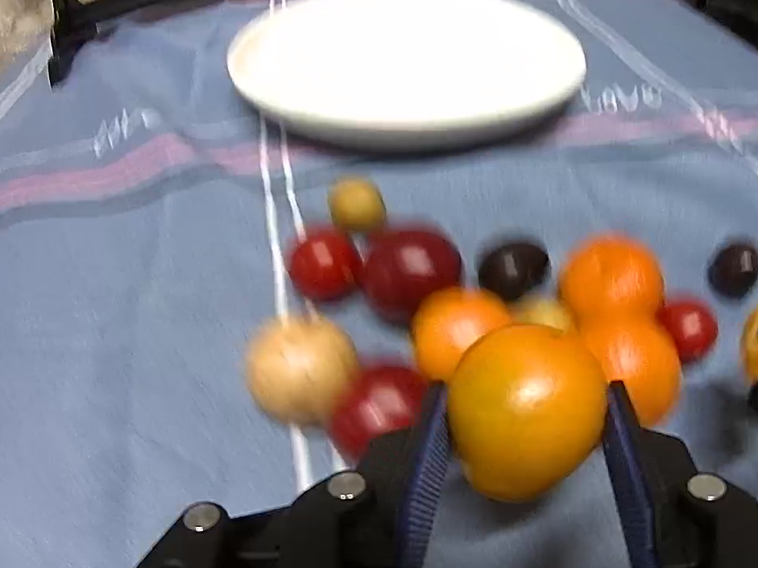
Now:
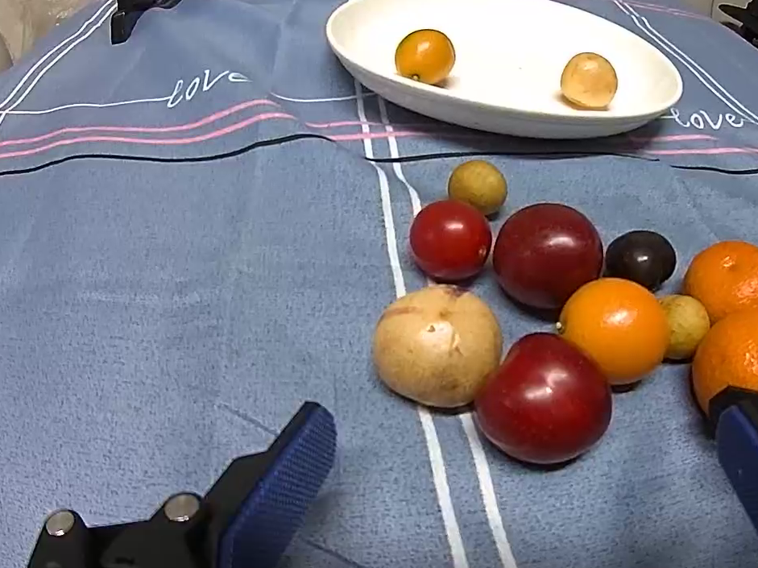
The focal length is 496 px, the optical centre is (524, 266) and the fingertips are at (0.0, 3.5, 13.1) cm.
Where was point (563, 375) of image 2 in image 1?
[389, 399]
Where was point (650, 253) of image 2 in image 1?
[517, 258]
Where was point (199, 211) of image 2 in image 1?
[118, 254]
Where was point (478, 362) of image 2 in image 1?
[329, 385]
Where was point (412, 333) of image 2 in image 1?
[270, 364]
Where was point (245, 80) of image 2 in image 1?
[156, 117]
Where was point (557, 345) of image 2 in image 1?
[393, 367]
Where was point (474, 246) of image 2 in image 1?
[339, 270]
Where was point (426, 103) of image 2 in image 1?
[312, 126]
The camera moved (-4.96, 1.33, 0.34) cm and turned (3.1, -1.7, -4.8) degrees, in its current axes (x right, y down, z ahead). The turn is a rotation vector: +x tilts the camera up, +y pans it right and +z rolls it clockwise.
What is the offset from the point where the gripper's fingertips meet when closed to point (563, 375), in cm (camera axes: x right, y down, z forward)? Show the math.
In image 1: (389, 399)
Lens distortion: small
Without the rotation = (389, 399) rotated by (-3.1, 1.7, 4.8) degrees = (391, 416)
Shift in x = 391 − 563 = -172 px
Pixels from centre = 391 − 524 = -133 px
Depth = (focal length × move right − pixels from centre × move ahead) ÷ shift = (496 × (-4.96) − (-133) × 0.34) ÷ (-172) = (-2460.16 − (-45.22)) ÷ (-172) = -2414.94 ÷ (-172) = 14.0 cm
Right of the camera = (x − centre x) × depth ÷ focal length = (563 − 524) × 14.0 ÷ 496 = 1.1 cm
Down from the camera = (y − centre y) × depth ÷ focal length = (375 − 266) × 14.0 ÷ 496 = 3.1 cm
Offset = (right, down, depth) − fingertips = (1.1, 3.1, 14.0) − (0.0, 3.5, 13.1) = (1.1, -0.4, 0.9) cm
Between the fingers? maybe
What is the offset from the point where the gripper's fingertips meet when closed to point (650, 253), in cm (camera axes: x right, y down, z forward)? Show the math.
In image 1: (517, 258)
Lens distortion: small
Without the rotation = (517, 258) rotated by (-3.1, 1.7, 4.8) degrees = (531, 285)
Shift in x = 531 − 650 = -119 px
Pixels from centre = 531 − 524 = 7 px
Depth = (focal length × move right − pixels from centre × move ahead) ÷ shift = (496 × (-4.96) − 7 × 0.34) ÷ (-119) = (-2460.16 − 2.38) ÷ (-119) = -2462.54 ÷ (-119) = 20.7 cm
Right of the camera ≈ 5.4 cm
Down from the camera ≈ -0.6 cm
Offset = (right, down, depth) − fingertips = (5.4, -0.6, 20.7) − (0.0, 3.5, 13.1) = (5.4, -4.1, 7.6) cm
Between the fingers? no
